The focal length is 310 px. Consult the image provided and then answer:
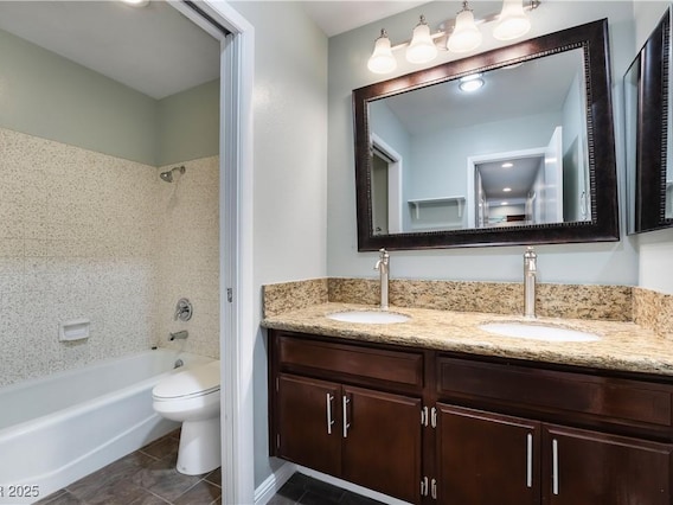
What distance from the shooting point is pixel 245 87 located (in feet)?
4.29

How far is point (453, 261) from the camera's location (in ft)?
5.10

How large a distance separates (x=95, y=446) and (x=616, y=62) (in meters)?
3.04

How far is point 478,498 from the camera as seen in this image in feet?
3.26

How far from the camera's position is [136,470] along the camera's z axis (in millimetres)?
1669

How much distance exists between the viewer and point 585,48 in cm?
127

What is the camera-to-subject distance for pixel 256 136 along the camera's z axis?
1.38 metres

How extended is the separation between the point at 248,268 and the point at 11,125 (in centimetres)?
177

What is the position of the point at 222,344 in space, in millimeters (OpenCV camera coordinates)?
(-474, 385, 1322)

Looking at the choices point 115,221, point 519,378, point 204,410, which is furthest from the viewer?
point 115,221

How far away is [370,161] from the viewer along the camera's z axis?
68.8 inches

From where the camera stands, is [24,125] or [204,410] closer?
[204,410]

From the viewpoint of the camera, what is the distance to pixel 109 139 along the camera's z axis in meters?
2.30

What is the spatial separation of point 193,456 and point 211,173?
5.75ft

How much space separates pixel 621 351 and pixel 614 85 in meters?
1.10

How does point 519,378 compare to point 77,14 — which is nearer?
point 519,378

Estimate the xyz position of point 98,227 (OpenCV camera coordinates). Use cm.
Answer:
(-164, -18, 223)

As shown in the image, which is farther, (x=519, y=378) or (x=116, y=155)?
(x=116, y=155)

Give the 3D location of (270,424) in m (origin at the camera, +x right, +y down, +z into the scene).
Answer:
(-0.29, 0.78, 1.42)

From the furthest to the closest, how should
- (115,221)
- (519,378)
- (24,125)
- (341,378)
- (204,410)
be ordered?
(115,221) > (24,125) > (204,410) > (341,378) > (519,378)

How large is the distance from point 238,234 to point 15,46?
1913mm

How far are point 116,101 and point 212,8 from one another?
5.41 feet

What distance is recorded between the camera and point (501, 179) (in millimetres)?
1442
